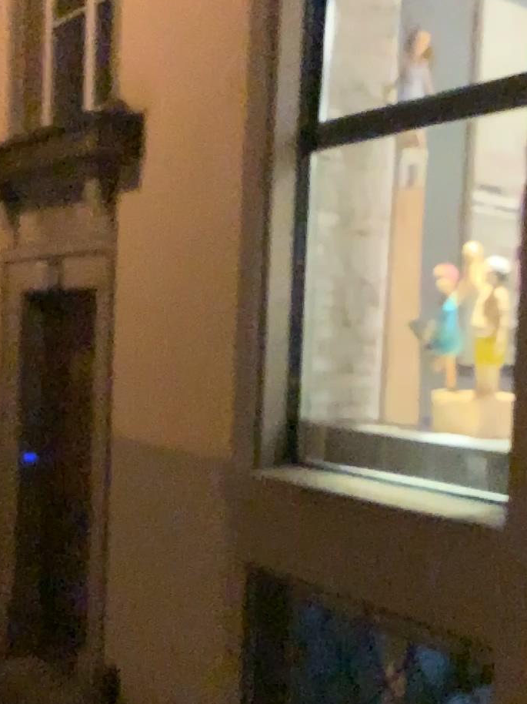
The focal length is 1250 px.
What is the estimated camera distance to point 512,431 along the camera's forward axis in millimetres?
3755

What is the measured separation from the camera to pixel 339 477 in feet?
15.1

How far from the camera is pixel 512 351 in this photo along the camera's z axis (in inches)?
149

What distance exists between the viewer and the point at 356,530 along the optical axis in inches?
176

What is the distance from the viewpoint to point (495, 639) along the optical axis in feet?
12.6
